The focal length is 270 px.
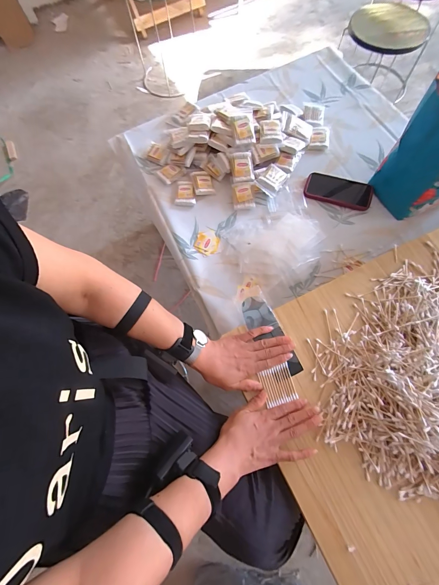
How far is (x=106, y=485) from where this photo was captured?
360mm

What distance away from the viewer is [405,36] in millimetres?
1034

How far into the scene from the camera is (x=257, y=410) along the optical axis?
486 mm

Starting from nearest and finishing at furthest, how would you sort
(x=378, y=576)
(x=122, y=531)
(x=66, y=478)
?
(x=66, y=478) → (x=122, y=531) → (x=378, y=576)

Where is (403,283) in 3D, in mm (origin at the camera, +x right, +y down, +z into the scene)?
(390, -19, 570)

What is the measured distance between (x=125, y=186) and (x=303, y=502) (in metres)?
1.391

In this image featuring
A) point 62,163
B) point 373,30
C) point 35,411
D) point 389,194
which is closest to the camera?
point 35,411

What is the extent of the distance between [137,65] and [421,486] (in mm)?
2354

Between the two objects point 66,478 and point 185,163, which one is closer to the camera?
point 66,478

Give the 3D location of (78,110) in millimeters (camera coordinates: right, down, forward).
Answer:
(-827, -1067, 1580)

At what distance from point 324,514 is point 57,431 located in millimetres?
455

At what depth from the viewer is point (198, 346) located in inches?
18.06

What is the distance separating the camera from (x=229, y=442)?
0.432m

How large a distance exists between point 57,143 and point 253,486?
6.086ft

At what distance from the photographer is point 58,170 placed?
145.7 centimetres

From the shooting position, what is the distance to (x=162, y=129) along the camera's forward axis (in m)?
0.831

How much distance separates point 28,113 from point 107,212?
928mm

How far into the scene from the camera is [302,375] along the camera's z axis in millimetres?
521

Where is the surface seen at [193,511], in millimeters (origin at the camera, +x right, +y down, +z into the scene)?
(-33, 277, 340)

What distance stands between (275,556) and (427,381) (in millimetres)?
373

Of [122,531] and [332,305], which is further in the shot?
[332,305]

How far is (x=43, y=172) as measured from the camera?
1460 mm

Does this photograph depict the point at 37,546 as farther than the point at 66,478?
No
